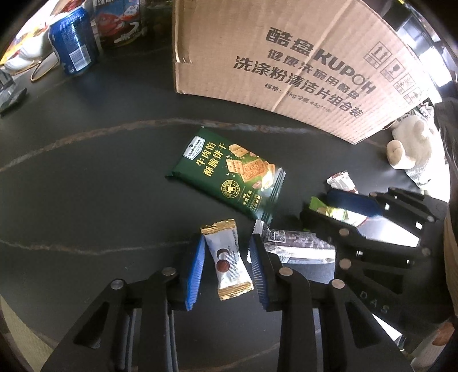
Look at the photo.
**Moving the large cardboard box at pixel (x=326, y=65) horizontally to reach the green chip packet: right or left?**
left

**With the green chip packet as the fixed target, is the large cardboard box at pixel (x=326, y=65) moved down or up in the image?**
down

